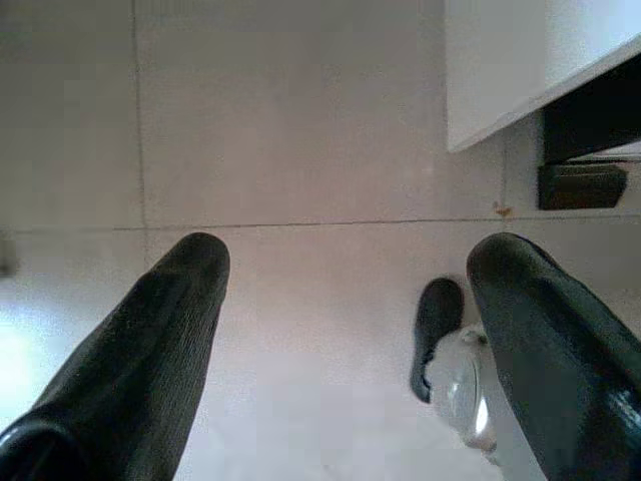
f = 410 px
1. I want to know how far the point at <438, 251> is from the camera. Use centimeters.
61.5
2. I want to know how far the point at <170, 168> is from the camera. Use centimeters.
60.4
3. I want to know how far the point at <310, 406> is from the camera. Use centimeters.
63.3
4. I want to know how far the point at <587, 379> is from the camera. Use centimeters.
6.0
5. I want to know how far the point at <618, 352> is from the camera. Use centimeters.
5.9
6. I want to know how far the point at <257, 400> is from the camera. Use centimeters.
63.2
